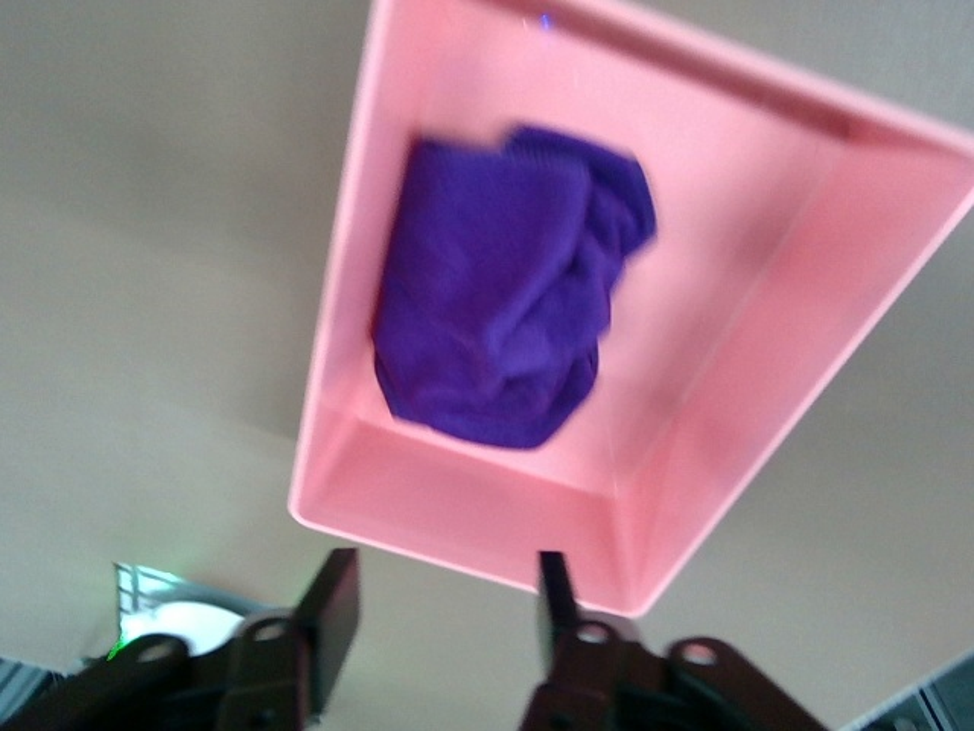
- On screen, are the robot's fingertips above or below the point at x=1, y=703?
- above
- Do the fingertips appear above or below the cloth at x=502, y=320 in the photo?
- below
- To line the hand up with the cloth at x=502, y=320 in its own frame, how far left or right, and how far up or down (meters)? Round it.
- right: 0.02 meters, up: 0.07 meters
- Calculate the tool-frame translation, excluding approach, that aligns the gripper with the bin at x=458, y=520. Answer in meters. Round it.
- left: 0.01 meters, down: 0.08 meters
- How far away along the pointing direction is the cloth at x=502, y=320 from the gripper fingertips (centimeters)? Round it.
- roughly 20 centimeters
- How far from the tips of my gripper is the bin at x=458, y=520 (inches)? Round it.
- roughly 10 inches
